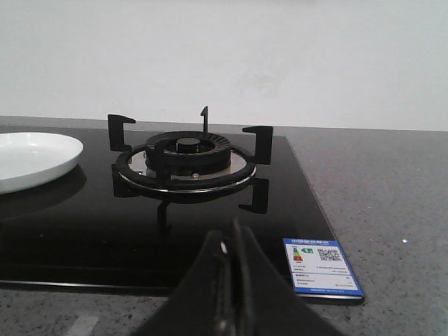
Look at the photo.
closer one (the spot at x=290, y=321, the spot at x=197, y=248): spot at x=290, y=321
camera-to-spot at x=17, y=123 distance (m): 0.68
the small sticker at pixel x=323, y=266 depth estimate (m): 0.27
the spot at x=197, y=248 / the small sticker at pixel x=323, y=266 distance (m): 0.10
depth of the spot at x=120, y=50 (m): 0.68
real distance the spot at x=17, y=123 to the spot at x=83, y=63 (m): 0.17
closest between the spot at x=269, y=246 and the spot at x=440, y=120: spot at x=269, y=246
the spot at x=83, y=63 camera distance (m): 0.69
